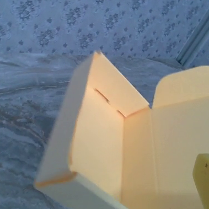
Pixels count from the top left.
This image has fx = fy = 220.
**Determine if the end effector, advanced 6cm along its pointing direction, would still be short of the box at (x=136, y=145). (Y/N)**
Y

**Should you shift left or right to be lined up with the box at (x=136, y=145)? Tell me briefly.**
Confirmed: right.

